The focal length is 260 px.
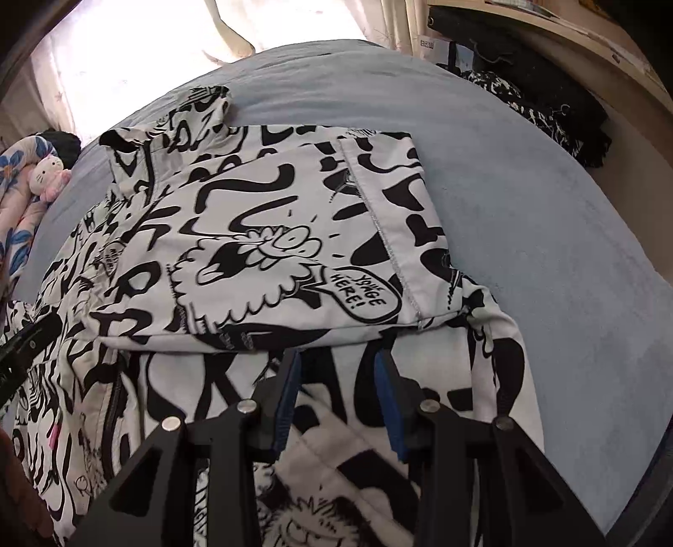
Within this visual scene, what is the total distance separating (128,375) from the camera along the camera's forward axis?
0.146 m

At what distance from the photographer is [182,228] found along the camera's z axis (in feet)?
0.702

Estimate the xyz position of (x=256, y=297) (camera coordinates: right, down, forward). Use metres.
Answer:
(-0.052, 0.015, 0.161)

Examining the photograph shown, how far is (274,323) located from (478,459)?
0.126 meters

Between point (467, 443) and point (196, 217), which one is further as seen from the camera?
point (196, 217)

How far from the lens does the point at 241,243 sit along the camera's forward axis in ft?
0.630

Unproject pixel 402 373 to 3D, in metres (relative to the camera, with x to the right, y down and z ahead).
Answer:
(0.038, 0.057, 0.137)

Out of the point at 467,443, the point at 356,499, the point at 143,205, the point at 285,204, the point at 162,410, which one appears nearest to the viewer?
the point at 467,443

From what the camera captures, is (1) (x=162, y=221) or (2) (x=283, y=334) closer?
(2) (x=283, y=334)

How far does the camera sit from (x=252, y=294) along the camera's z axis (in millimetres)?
163

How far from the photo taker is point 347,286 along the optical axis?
158mm

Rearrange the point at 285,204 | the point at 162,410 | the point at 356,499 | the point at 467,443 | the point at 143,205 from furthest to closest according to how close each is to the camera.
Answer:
1. the point at 143,205
2. the point at 285,204
3. the point at 162,410
4. the point at 356,499
5. the point at 467,443

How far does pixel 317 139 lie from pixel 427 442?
0.322 m

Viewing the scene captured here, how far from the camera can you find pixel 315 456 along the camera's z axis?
0.111 meters

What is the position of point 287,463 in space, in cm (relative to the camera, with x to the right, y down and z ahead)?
(-2.6, 10.0, 10.8)

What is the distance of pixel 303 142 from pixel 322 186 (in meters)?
0.120

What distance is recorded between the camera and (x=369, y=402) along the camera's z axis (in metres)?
0.130

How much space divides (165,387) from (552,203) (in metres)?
0.402

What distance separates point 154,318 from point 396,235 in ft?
0.623

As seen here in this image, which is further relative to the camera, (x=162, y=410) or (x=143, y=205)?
(x=143, y=205)

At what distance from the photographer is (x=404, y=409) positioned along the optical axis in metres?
0.075

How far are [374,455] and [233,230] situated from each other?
19.7 centimetres

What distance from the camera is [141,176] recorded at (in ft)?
0.977
